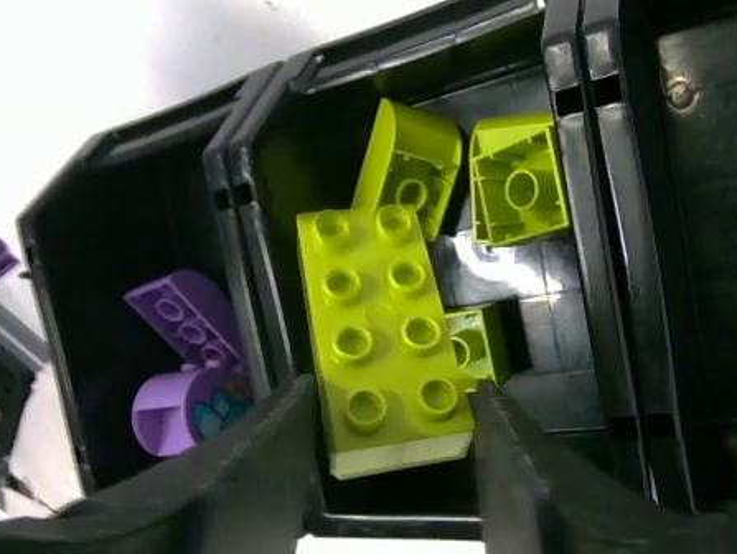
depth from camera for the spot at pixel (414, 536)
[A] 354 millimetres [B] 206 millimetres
B
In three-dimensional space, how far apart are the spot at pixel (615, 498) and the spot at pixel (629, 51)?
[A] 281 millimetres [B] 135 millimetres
B
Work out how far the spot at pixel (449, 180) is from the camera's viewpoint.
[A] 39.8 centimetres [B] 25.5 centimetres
B
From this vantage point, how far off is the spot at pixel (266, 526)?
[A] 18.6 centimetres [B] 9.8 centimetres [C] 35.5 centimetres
B
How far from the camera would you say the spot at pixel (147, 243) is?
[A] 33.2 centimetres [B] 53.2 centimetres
A
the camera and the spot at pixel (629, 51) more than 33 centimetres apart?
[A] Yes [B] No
B
